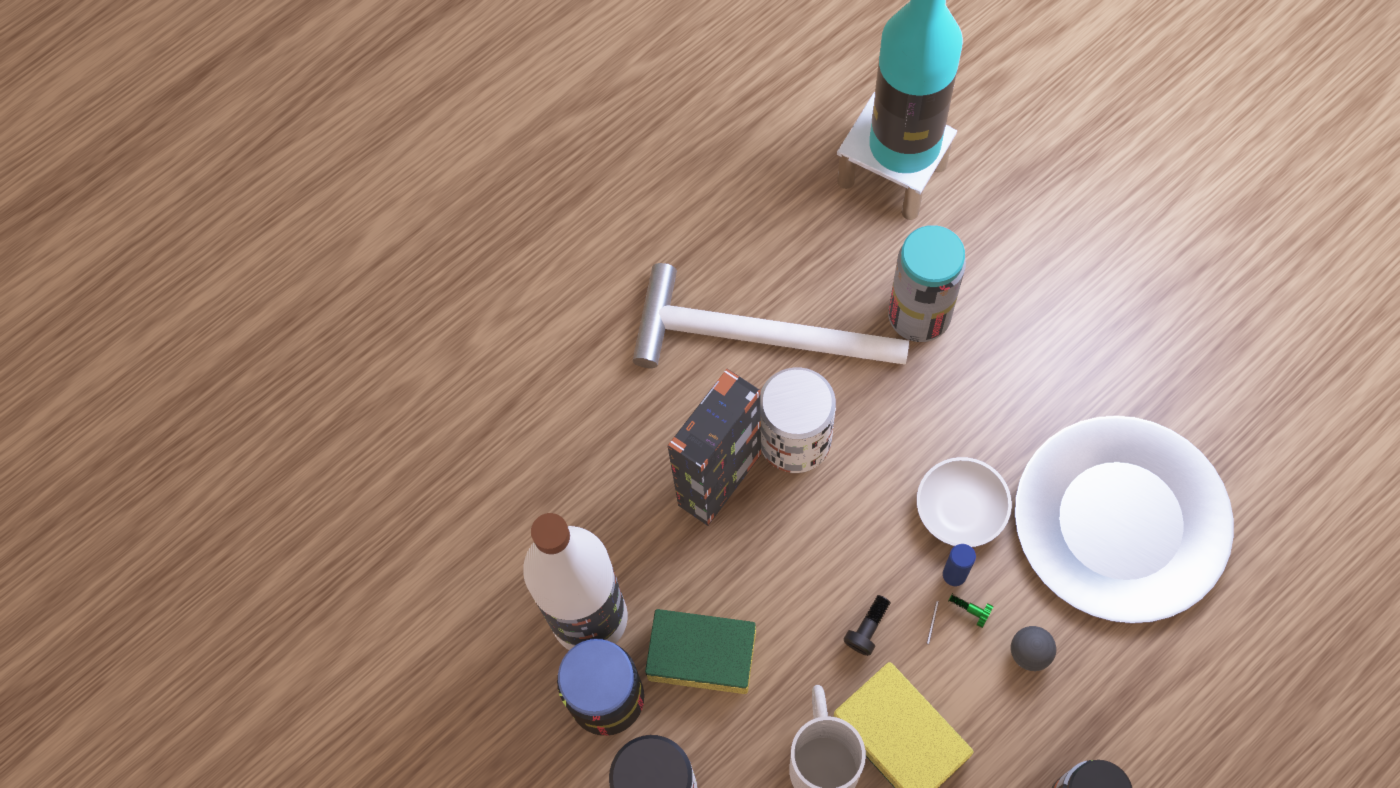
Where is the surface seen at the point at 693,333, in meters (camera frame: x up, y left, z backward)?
(0.064, 0.007, -1.635)

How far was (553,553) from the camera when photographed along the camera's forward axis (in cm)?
125.6

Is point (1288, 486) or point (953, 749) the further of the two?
point (1288, 486)

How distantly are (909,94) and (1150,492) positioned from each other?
46.4 cm

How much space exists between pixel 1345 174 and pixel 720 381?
759 millimetres

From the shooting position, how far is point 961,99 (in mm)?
1725

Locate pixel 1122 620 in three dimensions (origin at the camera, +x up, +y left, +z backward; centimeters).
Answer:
(-21.8, -40.6, -148.9)

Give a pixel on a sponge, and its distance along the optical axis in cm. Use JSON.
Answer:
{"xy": [701, 651], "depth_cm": 147.4}

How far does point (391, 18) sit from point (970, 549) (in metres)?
0.908

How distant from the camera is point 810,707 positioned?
1487 millimetres

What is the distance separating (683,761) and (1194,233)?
2.590ft

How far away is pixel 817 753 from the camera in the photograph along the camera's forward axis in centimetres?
146.7

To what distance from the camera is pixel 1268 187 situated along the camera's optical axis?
167.0 centimetres

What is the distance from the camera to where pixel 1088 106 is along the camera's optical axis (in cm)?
171.5

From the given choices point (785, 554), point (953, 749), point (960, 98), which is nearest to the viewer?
point (953, 749)

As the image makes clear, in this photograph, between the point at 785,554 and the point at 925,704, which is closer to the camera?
the point at 925,704

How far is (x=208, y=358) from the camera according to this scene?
64.83 inches

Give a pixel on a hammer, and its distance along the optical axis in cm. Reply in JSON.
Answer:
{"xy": [746, 329], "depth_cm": 160.7}

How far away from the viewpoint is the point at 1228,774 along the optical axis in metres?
1.448
